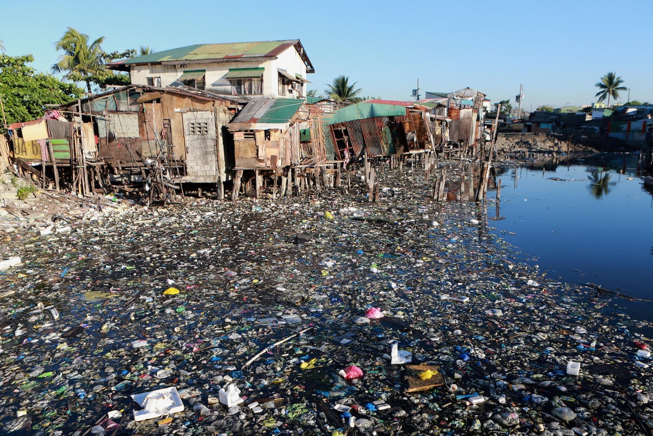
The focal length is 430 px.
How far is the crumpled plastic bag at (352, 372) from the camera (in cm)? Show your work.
Endpoints: (344, 372), (363, 372)
Physical size ≈ 20.0 cm
Apparent size = 363 - 344 = 19 px
Distance = focal length · physical size / apparent size = 430 · 20.0 / 19 = 452.6 cm
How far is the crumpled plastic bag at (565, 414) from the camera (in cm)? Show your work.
Endpoints: (553, 408), (573, 419)
Physical size ≈ 20.6 cm
Apparent size = √((573 - 553)² + (419 - 408)²) = 23 px
Distance = focal length · physical size / apparent size = 430 · 20.6 / 23 = 385.1 cm
